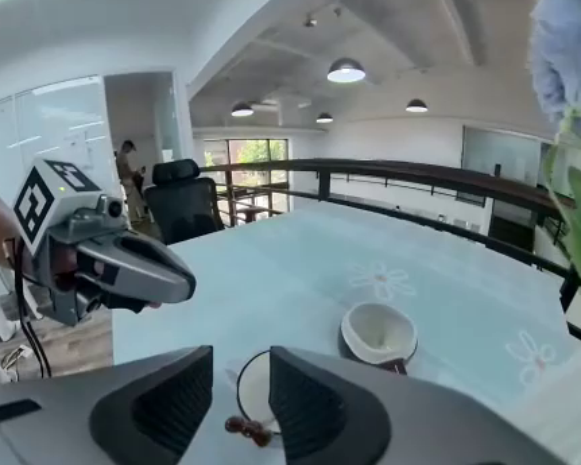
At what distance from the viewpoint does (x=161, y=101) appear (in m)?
2.319

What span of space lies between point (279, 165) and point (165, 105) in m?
2.285

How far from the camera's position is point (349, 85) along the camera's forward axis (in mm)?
4561

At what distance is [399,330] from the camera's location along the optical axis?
0.246m

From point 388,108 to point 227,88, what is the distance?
3.893m

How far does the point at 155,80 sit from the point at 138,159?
1475 millimetres

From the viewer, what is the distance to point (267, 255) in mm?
553

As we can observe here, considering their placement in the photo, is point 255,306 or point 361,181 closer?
point 255,306

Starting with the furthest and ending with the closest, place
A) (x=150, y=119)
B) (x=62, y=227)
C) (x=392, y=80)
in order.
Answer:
(x=392, y=80)
(x=150, y=119)
(x=62, y=227)

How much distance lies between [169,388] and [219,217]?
4.664ft

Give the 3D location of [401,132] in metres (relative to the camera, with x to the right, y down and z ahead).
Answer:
(2.882, -2.485, 4.838)

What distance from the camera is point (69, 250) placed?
108 mm

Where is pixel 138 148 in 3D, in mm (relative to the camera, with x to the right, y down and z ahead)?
(-2560, -1521, 2758)

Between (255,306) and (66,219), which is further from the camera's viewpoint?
(255,306)

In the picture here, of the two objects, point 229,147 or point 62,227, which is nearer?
point 62,227

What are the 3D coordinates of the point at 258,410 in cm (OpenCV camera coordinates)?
(-2.5, 19.5, 17.8)

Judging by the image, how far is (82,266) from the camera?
11.9 centimetres

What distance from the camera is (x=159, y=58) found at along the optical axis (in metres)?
1.734

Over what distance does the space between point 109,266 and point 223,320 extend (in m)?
0.240

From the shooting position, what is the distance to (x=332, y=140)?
5.862 meters

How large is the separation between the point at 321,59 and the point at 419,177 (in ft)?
13.914

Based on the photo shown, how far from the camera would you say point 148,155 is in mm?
2923

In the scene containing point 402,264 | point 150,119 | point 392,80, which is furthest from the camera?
point 392,80
